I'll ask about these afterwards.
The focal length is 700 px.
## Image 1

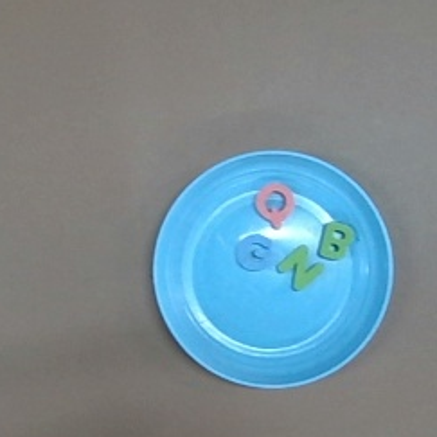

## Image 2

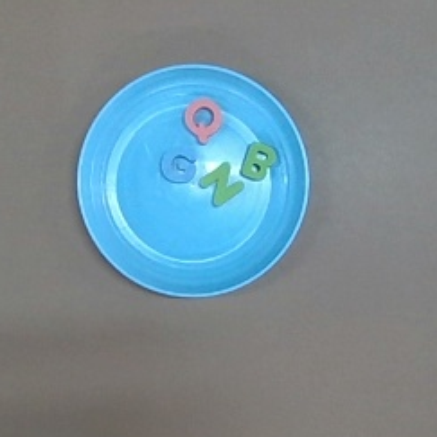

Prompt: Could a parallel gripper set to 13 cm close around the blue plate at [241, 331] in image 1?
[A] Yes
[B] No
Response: B

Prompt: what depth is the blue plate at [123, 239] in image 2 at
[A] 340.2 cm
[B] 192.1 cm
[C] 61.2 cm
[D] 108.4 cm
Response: C

